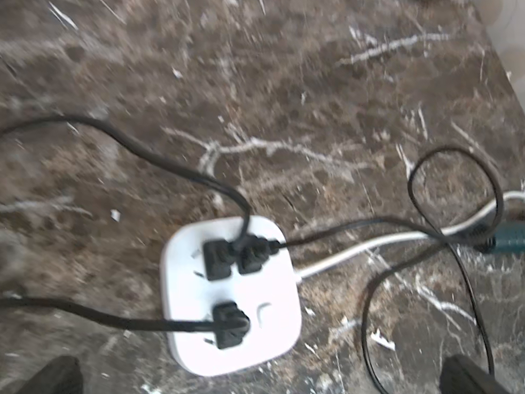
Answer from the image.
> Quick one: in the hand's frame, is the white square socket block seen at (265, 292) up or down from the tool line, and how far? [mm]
down by 108 millimetres
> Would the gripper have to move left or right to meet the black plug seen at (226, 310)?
left
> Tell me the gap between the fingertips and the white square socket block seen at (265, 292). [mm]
177 millimetres
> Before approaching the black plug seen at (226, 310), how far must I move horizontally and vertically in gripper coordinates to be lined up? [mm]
left by 22 millimetres, then down by 102 millimetres
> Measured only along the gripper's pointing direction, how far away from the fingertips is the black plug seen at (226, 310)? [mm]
118 millimetres
